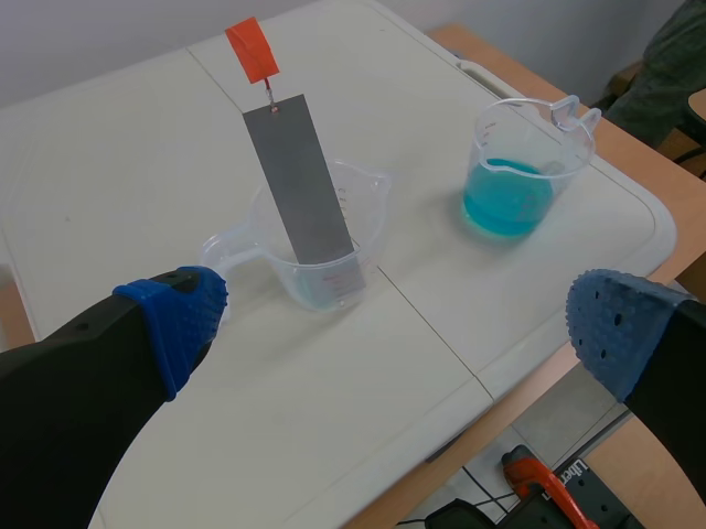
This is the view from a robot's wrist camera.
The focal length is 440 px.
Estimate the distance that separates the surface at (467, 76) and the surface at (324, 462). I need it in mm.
They're about 454 millimeters apart.
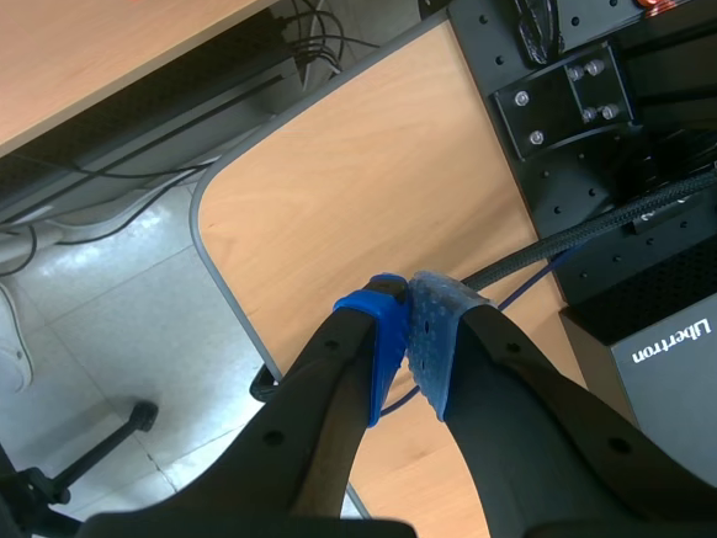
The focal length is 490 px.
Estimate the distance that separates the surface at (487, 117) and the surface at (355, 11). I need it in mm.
They're about 769 millimeters apart.
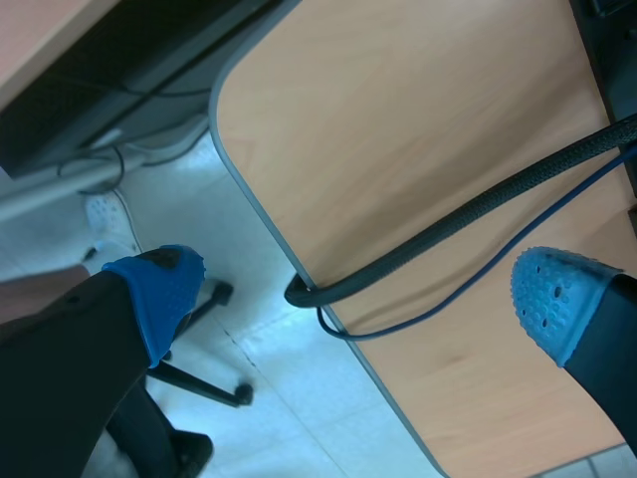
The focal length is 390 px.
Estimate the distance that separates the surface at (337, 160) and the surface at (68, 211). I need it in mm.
They're about 1190 millimeters apart.
